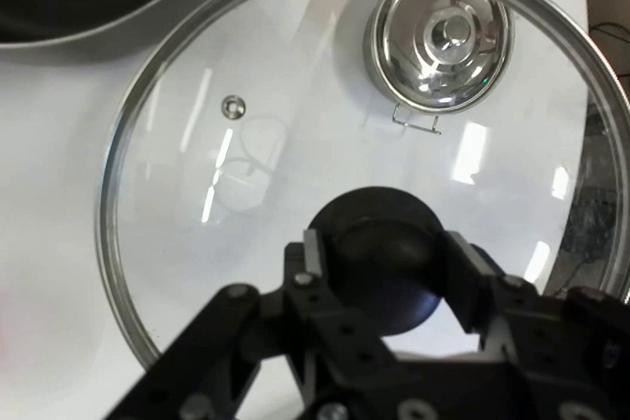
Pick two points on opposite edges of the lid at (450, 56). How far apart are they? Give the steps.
Real span: about 9.8 cm
Endpoints: (366, 56), (507, 56)
Span in the image = 507 - 366 = 141 px
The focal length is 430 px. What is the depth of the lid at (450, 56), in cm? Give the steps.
Distance from the camera = focal length * real span / span in the image = 430 * 9.8 / 141 = 29.9 cm
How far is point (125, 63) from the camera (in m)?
0.297
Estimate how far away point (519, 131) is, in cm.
35.1
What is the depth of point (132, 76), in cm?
29.9
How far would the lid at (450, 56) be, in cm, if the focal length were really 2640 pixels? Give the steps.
Distance from the camera = focal length * real span / span in the image = 2640 * 9.8 / 141 = 183.5 cm
